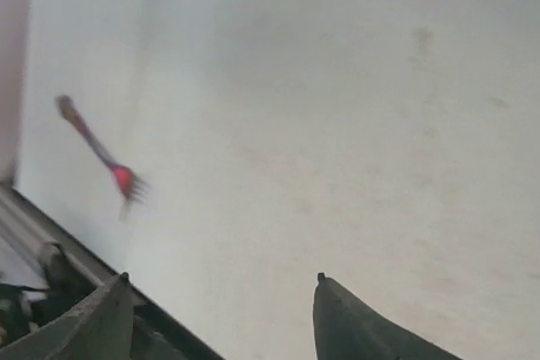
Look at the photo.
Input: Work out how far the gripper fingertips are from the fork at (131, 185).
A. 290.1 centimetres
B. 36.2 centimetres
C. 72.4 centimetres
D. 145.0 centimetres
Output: B.
